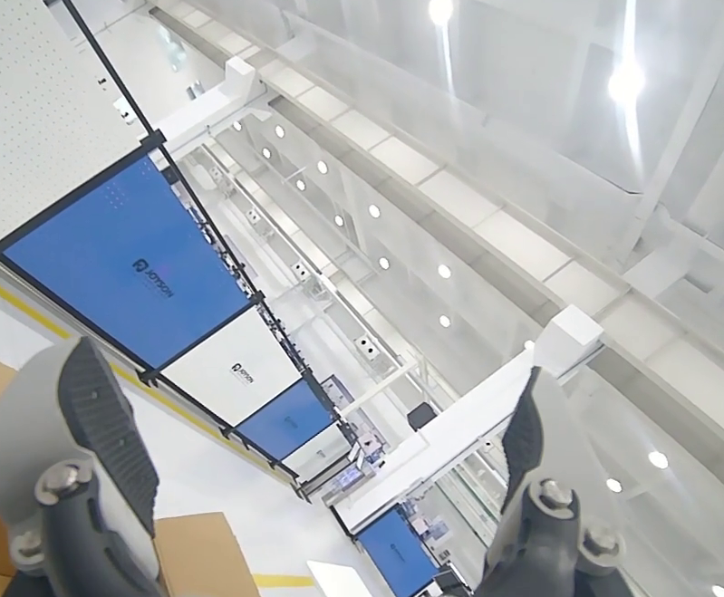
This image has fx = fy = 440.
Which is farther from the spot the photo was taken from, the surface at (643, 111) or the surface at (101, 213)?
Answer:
surface at (643, 111)
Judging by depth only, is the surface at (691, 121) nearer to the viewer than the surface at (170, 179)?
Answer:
no
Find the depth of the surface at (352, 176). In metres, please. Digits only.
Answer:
11.95
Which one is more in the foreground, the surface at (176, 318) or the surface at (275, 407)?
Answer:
surface at (176, 318)
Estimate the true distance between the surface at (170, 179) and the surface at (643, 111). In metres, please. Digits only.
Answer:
8.50
